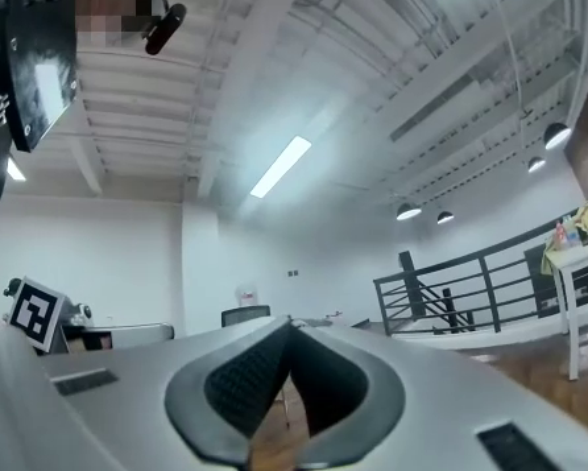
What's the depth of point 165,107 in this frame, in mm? 1622
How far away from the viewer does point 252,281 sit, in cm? 309.2
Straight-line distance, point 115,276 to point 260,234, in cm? 235.0
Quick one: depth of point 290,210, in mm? 4057
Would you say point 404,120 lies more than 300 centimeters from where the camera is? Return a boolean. false
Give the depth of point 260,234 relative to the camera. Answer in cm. 350.4
